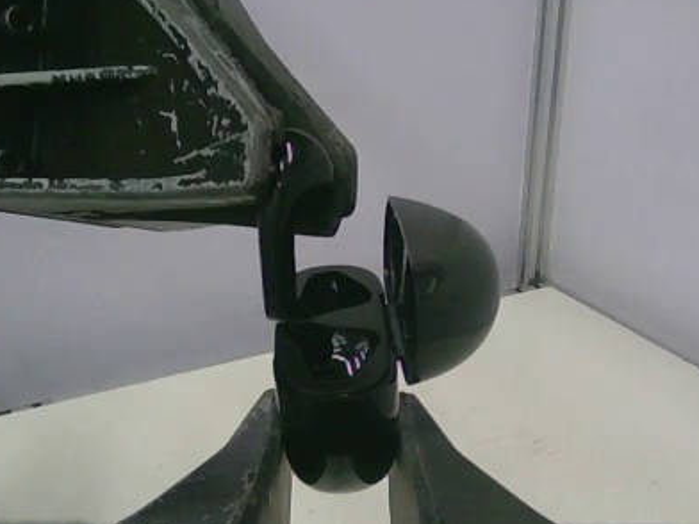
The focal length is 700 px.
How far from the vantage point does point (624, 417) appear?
621mm

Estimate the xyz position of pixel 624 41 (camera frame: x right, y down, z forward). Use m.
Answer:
(0.297, -0.236, 0.767)

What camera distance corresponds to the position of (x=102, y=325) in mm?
759

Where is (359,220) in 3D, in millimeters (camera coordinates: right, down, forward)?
(12, -49, 846)

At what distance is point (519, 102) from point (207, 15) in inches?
31.21

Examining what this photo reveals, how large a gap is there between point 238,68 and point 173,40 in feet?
0.038

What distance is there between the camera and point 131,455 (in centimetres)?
59.2

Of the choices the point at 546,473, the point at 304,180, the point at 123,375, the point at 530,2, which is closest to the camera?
the point at 304,180

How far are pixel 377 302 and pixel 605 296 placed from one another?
78.9 cm

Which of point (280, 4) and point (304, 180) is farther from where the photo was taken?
point (280, 4)

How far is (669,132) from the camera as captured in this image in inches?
28.67

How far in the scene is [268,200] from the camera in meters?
0.117

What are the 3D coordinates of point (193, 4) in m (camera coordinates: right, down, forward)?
(-0.032, -0.052, 0.146)

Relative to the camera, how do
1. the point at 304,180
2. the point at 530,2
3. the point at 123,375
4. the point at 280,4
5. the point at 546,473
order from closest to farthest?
the point at 304,180 < the point at 546,473 < the point at 280,4 < the point at 123,375 < the point at 530,2

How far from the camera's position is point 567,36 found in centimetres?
84.7

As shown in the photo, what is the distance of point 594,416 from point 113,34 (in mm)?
591

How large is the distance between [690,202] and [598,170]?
136 millimetres

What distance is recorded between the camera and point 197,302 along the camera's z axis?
0.796 meters

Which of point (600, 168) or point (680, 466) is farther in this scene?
point (600, 168)

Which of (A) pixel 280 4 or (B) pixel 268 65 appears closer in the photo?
(B) pixel 268 65

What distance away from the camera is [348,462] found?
0.115 metres

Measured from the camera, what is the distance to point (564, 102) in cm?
86.9

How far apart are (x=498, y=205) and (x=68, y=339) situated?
21.87 inches
